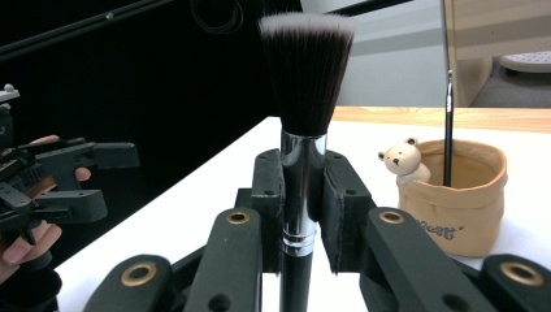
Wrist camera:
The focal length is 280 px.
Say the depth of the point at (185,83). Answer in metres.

1.34

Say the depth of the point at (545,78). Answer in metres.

1.46

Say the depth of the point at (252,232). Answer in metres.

0.06

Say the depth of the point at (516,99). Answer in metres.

1.40

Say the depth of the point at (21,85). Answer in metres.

0.94

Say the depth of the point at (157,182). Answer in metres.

1.30

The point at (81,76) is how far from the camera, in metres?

1.05

